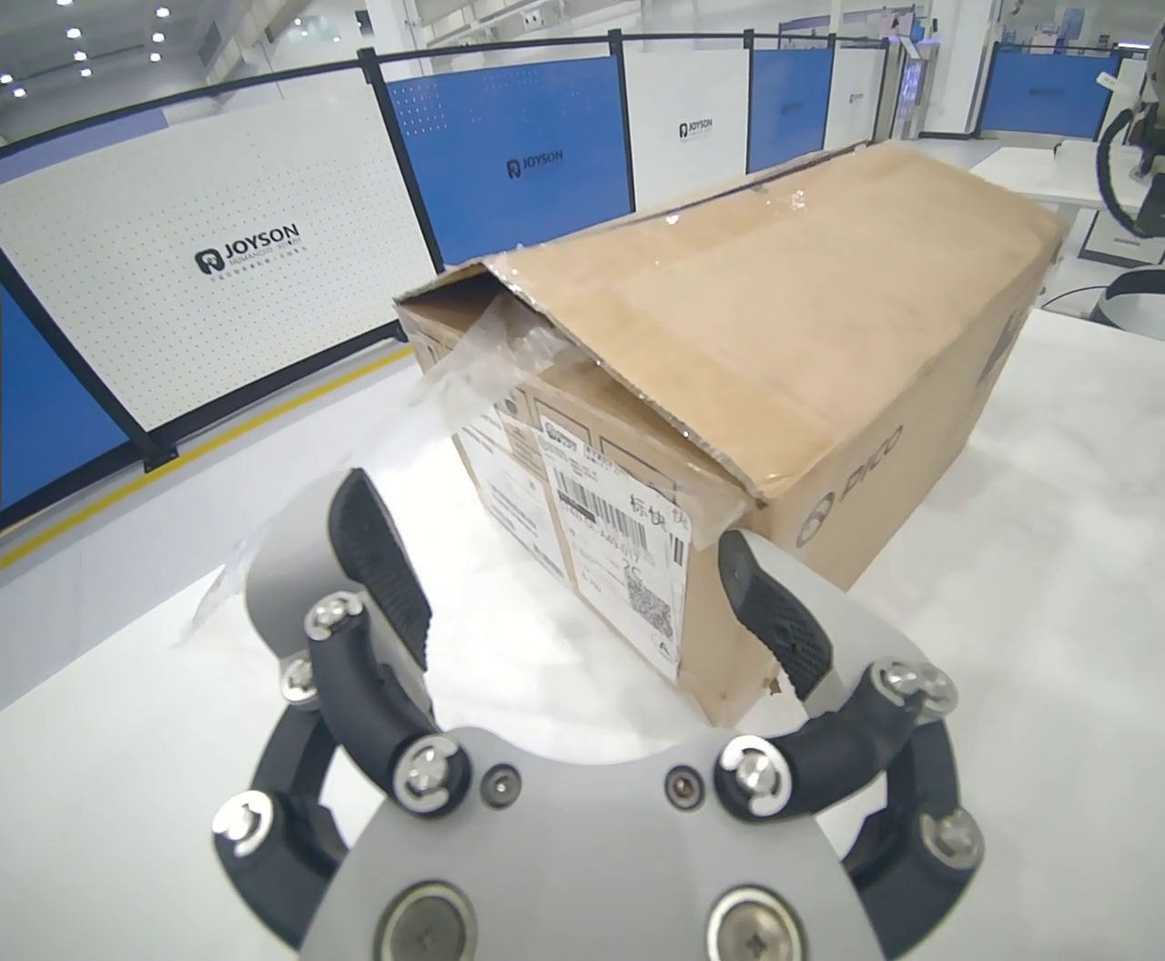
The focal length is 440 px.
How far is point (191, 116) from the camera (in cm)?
142.3
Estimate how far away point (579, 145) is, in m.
2.482
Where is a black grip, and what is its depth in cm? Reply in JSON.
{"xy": [766, 609], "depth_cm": 9.5}
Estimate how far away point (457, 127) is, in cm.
202.9
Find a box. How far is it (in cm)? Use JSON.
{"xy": [778, 355], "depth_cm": 11.5}
